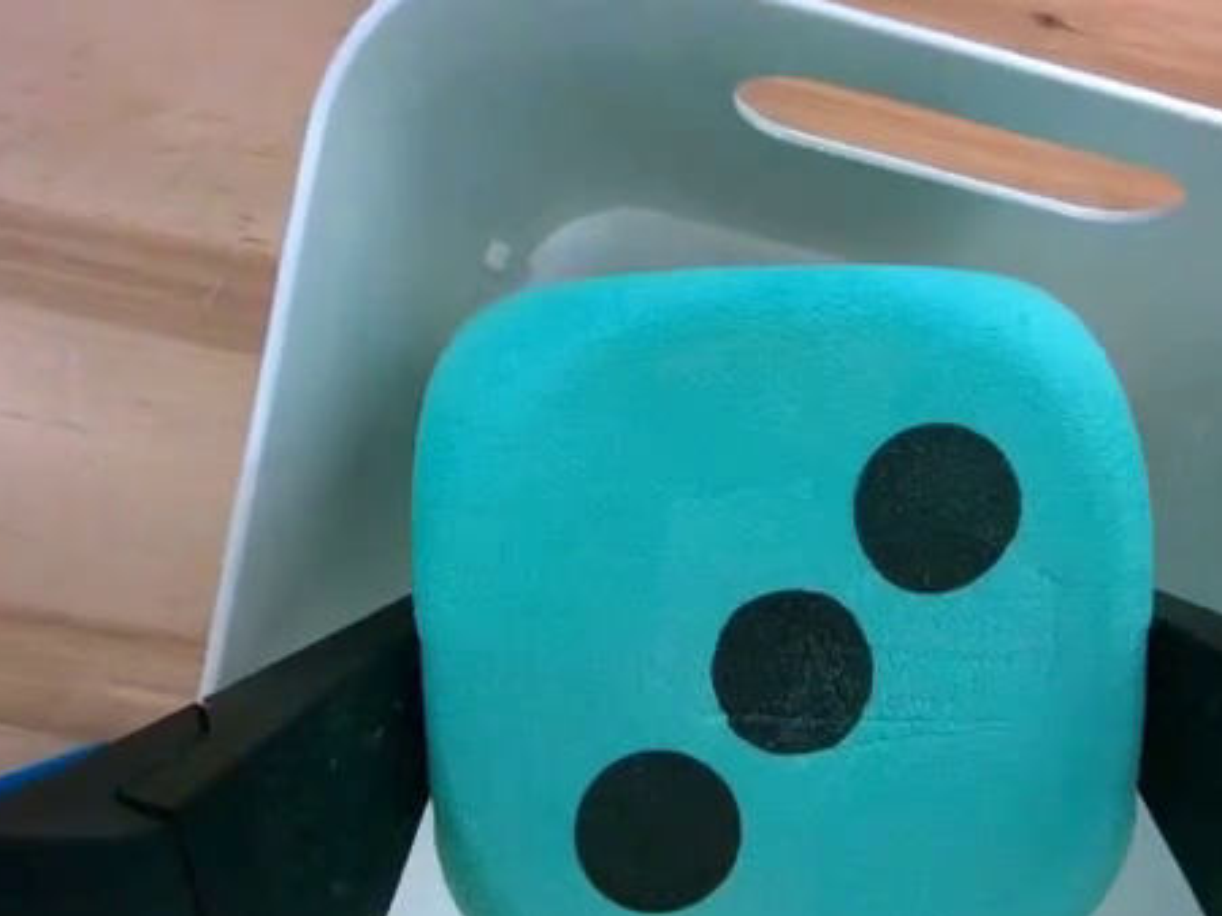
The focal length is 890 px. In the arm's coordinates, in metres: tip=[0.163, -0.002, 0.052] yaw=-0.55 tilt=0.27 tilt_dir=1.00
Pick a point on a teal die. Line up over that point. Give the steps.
Teal die: at (781, 597)
Where the gripper would land: (796, 633)
Offset right in the image ≈ -0.004 m
Offset up in the image ≈ 0.010 m
Image right, in the arm's axes = (cos(yaw), sin(yaw)) = (cos(-0.55), sin(-0.55)) = (0.853, -0.523)
Image up, in the arm's axes = (-sin(yaw), cos(yaw)) = (0.523, 0.853)
Move = offset right · image right + offset up · image up = -0.004 · (0.853, -0.523) + 0.010 · (0.523, 0.853) = (0.002, 0.011) m
Goal = tip + move = (0.163, -0.002) + (0.002, 0.011) = (0.165, 0.009) m
Length of the move = √(0.002² + 0.011²) = 0.011 m
Lined up to begin with (within 0.02 m)? 0.011 < 0.02, so yes
